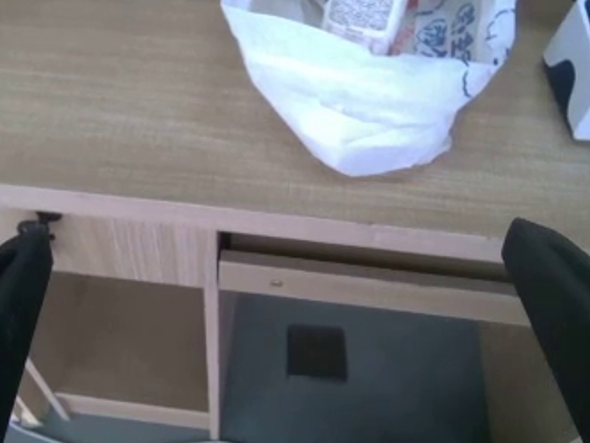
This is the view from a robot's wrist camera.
* **greater camera distance (pixel (509, 143), the bag at (365, 89)):** pixel (509, 143)
* **relative depth pixel (182, 314) wrt pixel (219, 161) (millimeters):** 536
* **depth at pixel (439, 36) (millimeters):** 560
* **sensor-to-pixel (420, 161) distance (millimeters):** 457
* **farther from viewpoint pixel (112, 265) vs pixel (66, 358):** pixel (66, 358)
* **est. distance the bag at (365, 89) to pixel (219, 161) (millimeters):** 118
